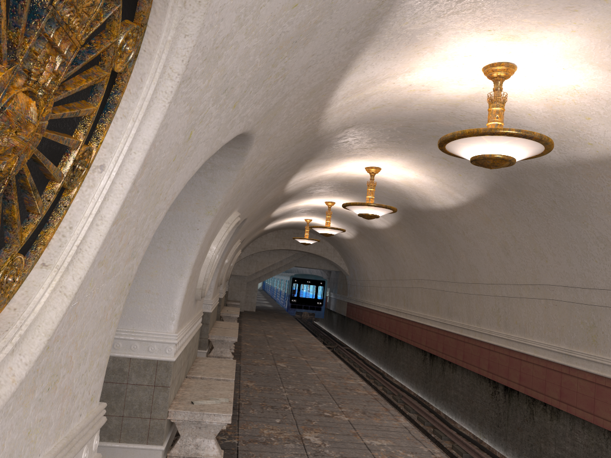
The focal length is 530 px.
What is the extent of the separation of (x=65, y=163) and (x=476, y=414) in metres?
11.4

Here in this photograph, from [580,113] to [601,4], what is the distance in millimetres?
1836

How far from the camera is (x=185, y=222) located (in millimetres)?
4883

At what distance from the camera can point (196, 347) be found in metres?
7.82

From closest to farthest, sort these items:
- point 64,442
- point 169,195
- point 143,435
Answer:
point 64,442 → point 169,195 → point 143,435

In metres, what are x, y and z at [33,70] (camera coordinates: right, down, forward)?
(-0.42, -0.25, 0.82)

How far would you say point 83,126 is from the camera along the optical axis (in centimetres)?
114

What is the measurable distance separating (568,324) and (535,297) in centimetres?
92

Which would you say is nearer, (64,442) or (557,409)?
(64,442)

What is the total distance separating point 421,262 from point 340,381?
5.02 m

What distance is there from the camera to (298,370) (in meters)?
10.8

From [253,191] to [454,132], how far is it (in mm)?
3000

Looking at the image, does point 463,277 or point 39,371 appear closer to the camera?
point 39,371

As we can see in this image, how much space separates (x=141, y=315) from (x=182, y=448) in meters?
1.34

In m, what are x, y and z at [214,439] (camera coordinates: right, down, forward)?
(-0.89, 2.06, 5.16)

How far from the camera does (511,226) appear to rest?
875cm

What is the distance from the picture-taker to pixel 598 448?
7.31m

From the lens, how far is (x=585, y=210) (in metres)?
6.81

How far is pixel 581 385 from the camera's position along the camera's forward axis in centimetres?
766

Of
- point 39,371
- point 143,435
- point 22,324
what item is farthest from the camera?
point 143,435

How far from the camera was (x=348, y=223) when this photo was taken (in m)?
17.4

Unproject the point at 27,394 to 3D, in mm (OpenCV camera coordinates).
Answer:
(-754, 450, 1437)

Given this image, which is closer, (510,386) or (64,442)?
(64,442)
